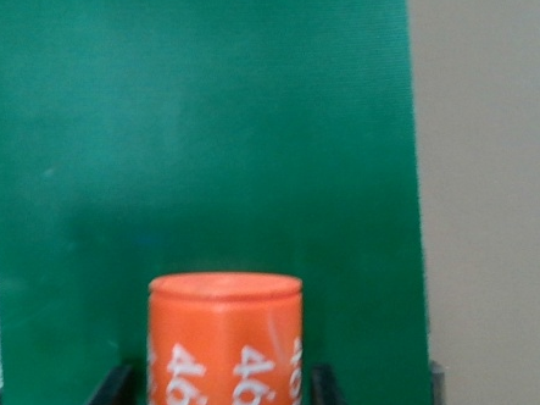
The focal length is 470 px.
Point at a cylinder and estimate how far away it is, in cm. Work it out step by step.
Location: (226, 400)
Endpoints: (149, 384), (300, 384)
Span in pixels = 300 - 149 = 151 px
Physical span ≈ 4.5 cm
Depth = focal length × physical span / span in pixels = 470 × 4.5 / 151 = 14.0 cm
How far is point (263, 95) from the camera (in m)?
0.168
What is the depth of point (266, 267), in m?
0.167
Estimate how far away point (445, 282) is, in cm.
25.1
